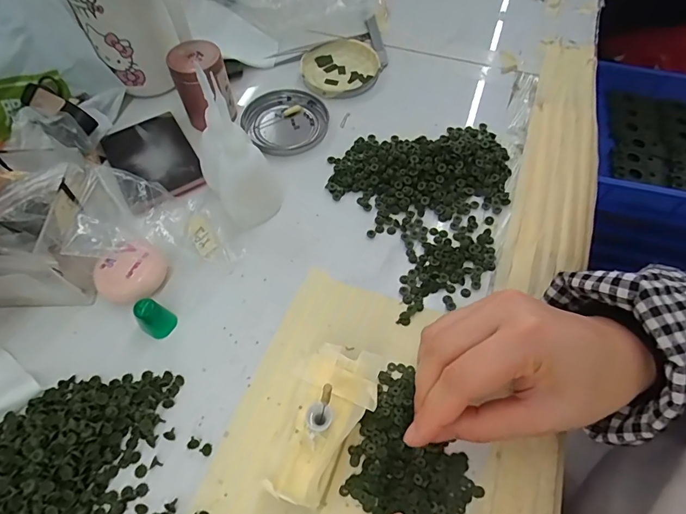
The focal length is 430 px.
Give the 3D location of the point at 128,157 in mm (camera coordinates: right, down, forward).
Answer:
(-189, -87, 379)

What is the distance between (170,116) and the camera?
1.334ft

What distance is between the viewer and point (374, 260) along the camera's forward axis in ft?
1.081

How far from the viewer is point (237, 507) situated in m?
0.246

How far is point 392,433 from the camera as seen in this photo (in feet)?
0.852

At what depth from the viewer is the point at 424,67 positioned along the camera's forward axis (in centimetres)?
44.7

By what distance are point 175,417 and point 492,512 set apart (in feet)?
0.645

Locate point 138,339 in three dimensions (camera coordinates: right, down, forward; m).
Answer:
(-0.142, 0.058, 0.299)

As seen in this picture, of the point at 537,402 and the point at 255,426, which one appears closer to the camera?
the point at 537,402

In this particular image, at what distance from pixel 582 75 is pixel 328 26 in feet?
0.901

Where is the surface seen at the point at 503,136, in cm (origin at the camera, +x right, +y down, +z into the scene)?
(14.8, -11.1, 39.6)

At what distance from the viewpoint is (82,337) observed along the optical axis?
300mm

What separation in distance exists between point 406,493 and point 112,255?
0.241 meters

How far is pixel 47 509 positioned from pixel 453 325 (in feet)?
0.801

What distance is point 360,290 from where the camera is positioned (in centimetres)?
31.5

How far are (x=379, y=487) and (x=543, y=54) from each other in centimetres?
44.6

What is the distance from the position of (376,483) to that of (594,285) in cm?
16.9

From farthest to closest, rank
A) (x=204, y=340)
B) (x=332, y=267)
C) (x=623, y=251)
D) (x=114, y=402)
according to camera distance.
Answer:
(x=623, y=251) > (x=332, y=267) > (x=204, y=340) > (x=114, y=402)

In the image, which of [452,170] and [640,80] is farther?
[640,80]

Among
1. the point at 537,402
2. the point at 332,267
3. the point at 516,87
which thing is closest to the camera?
the point at 537,402

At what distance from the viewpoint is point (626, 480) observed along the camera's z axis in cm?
30.2

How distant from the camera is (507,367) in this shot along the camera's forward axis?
0.203 m

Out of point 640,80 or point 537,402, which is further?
point 640,80
